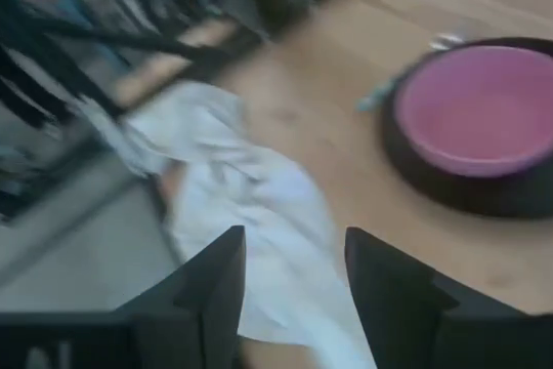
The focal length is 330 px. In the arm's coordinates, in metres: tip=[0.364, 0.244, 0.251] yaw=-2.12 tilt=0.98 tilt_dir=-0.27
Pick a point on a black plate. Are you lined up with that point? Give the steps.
Black plate: pixel (550, 190)
Spot straight below the gripper: (386, 340)
Gap right in the picture: about 0.170 m
Gap up in the picture: about 0.117 m
Picture right, in the arm's axes = (cos(yaw), sin(yaw)) = (cos(-2.12), sin(-2.12)) = (-0.522, -0.853)
Picture up, in the arm's axes = (-sin(yaw), cos(yaw)) = (0.853, -0.522)
Move = gap right * picture right + gap up * picture up = 0.170 * (-0.522, -0.853) + 0.117 * (0.853, -0.522) = (0.011, -0.206) m
Target = tip + move = (0.364, 0.244) + (0.011, -0.206) = (0.375, 0.038) m
Distance to move = sqrt(0.011^2 + (-0.206)^2) = 0.206 m
Lined up (within 0.02 m)? 0.206 >= 0.02, so no
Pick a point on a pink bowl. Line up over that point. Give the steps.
Pink bowl: pixel (491, 103)
Spot straight below the gripper: (386, 340)
Gap right in the picture: about 0.160 m
Gap up in the picture: about 0.241 m
Picture right, in the arm's axes = (cos(yaw), sin(yaw)) = (cos(-2.12), sin(-2.12)) = (-0.522, -0.853)
Picture up, in the arm's axes = (-sin(yaw), cos(yaw)) = (0.853, -0.522)
Move = gap right * picture right + gap up * picture up = 0.160 * (-0.522, -0.853) + 0.241 * (0.853, -0.522) = (0.122, -0.262) m
Target = tip + move = (0.364, 0.244) + (0.122, -0.262) = (0.486, -0.018) m
Distance to move = sqrt(0.122^2 + (-0.262)^2) = 0.289 m
Lined up before moving (within 0.02 m)? 0.289 >= 0.02, so no
